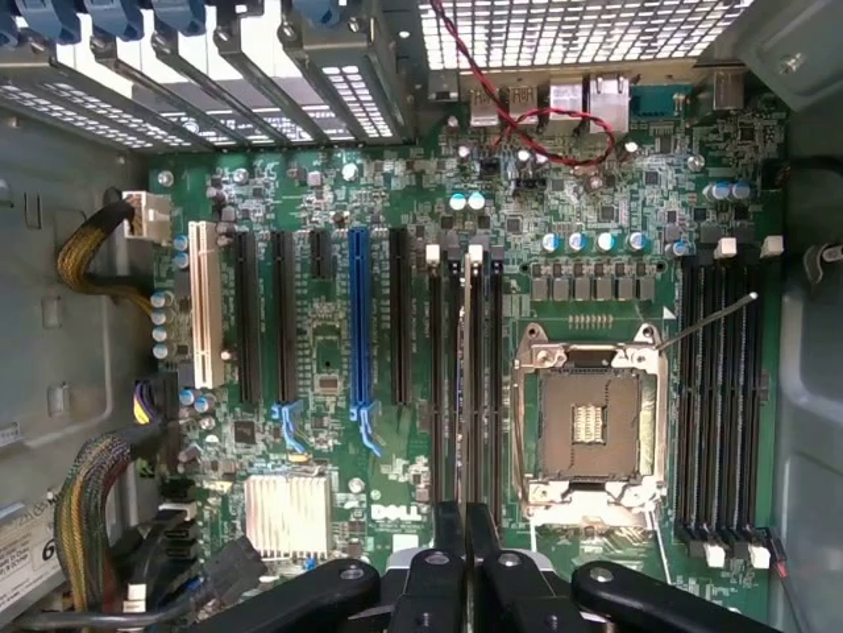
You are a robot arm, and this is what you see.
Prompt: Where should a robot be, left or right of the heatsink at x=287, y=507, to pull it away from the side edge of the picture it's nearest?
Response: Right

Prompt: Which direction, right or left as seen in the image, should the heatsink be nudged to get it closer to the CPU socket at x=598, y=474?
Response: Right

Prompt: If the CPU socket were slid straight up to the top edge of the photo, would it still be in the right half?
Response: Yes

